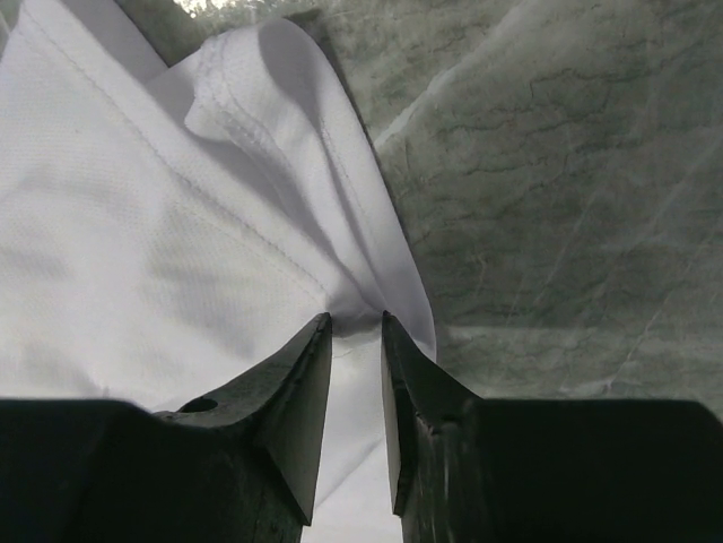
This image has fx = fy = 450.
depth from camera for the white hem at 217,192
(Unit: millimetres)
123
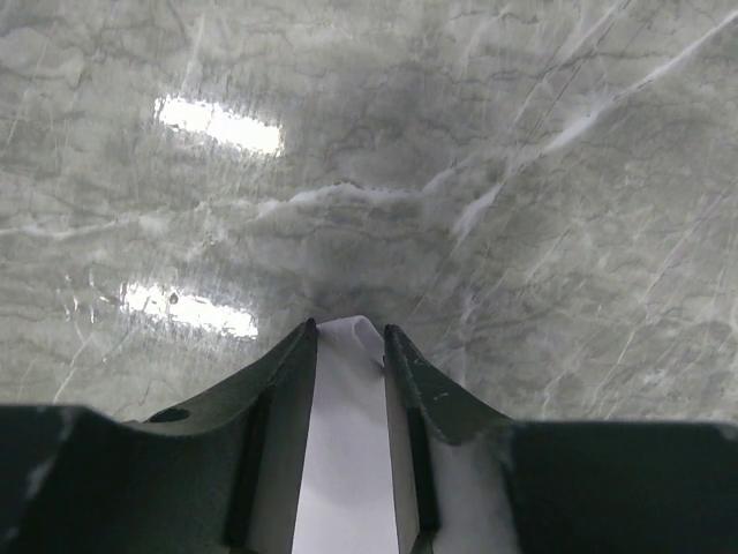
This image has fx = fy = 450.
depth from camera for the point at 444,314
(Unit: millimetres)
156
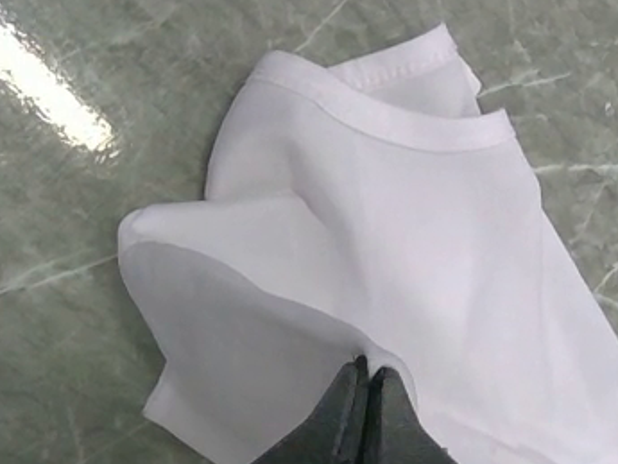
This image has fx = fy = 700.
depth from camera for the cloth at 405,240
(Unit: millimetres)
298
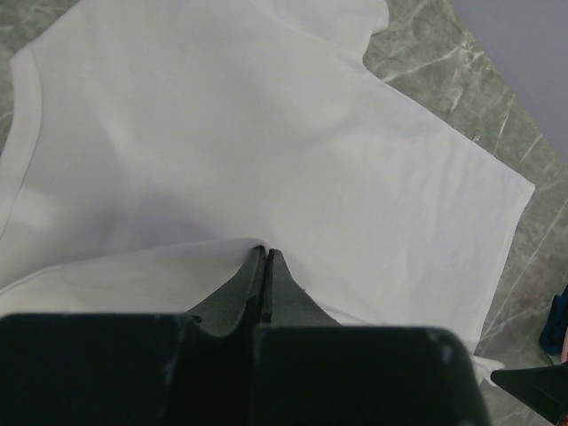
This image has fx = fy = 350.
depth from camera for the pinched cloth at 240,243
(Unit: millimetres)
303
